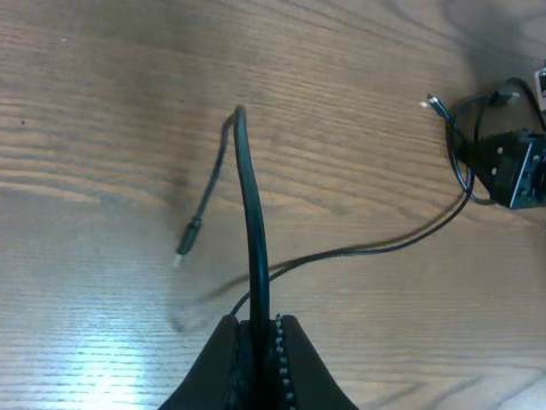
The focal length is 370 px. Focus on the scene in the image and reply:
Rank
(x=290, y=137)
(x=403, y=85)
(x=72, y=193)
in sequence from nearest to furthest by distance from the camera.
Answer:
(x=72, y=193)
(x=290, y=137)
(x=403, y=85)

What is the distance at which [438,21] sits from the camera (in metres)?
0.429

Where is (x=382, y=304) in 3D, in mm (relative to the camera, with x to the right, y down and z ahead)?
(116, 106, 397)

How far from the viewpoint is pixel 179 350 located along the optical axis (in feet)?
1.079

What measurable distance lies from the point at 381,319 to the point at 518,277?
0.646ft

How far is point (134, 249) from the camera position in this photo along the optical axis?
0.318 meters

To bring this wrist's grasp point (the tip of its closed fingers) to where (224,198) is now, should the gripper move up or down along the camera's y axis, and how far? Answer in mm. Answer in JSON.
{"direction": "up", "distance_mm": 40}

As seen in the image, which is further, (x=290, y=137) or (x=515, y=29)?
(x=515, y=29)

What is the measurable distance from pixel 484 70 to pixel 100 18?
1.393 ft

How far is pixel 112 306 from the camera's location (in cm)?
31.2

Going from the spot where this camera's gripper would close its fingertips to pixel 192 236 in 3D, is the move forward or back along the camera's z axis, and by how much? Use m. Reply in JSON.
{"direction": "forward", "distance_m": 0.240}

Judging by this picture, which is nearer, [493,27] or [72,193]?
[72,193]

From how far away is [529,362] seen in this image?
18.15 inches

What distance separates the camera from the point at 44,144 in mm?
298

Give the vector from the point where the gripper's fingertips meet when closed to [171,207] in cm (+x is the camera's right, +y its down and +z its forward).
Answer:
(-8.7, -3.1, 23.4)

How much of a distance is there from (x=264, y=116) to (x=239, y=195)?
0.081m

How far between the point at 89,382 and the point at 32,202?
15.8 centimetres

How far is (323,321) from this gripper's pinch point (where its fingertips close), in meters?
0.297

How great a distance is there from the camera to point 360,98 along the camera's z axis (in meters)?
0.393

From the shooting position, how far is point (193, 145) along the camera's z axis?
1.105 feet

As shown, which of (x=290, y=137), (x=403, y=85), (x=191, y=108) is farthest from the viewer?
(x=403, y=85)

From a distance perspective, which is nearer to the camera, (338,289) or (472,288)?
(338,289)

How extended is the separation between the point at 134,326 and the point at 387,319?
0.256 m

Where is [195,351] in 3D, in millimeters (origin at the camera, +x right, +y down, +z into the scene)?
(-71, 133, 333)

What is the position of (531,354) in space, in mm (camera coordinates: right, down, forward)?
(319, 185, 463)

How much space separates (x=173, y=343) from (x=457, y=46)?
1.472 feet

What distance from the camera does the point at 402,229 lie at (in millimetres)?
406
